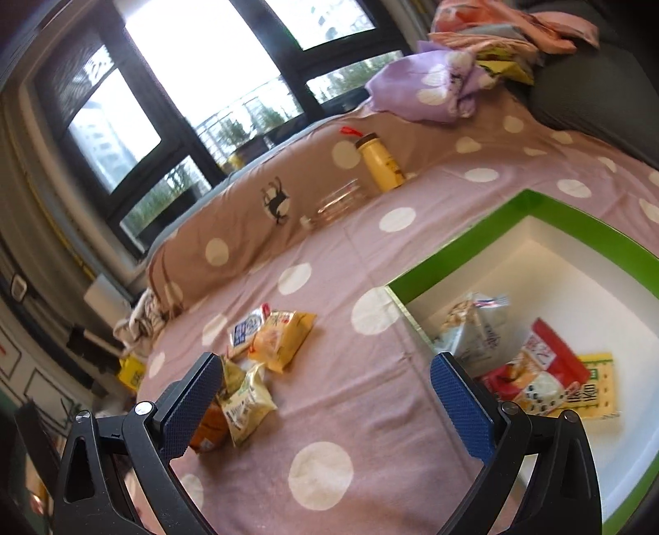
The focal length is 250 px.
Question: In this image, which is closer: the yellow bottle near x=378, y=165 or the surface at x=259, y=68?
Answer: yellow bottle near x=378, y=165

Question: How distant is the surface at x=259, y=68 from the yellow bottle near x=378, y=165? [centimeters] Roughly is fine.
Answer: 98

Question: Checking: how far is the surface at x=447, y=221 from my camera right now? [centimeters] Roughly is fine.
Answer: 34

Question: Is the surface at x=140, y=374 at a shallower depth than the surface at x=209, y=141?
Answer: Yep.

Question: How far apart are the surface at x=239, y=194 and the surface at x=140, y=374 in real space, point to point? [centimeters] Roughly is fine.
Answer: 79

Question: Which one is closer up, the surface at x=242, y=131 or the surface at x=239, y=194?
Answer: surface at x=239, y=194

